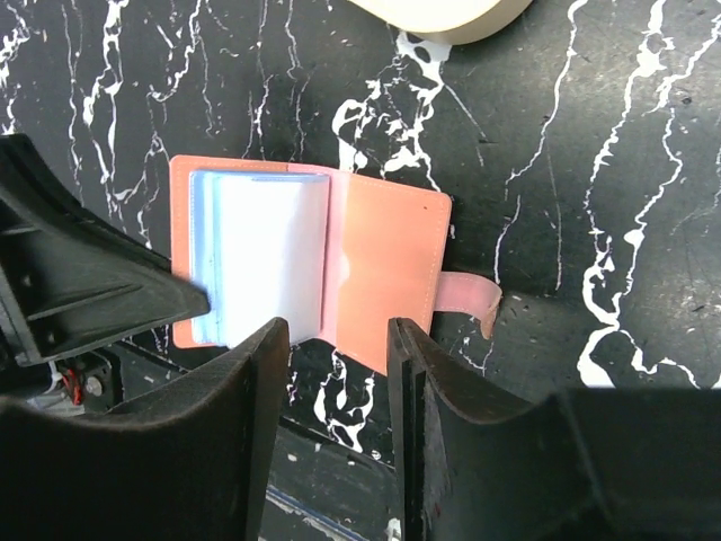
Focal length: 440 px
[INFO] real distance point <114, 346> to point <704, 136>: 436 mm
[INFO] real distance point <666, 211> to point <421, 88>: 120 mm
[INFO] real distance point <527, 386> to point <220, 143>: 228 mm
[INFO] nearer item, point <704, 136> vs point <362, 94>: point <704, 136>
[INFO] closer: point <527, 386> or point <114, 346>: point <527, 386>
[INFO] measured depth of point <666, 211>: 182 mm
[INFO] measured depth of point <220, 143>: 276 mm
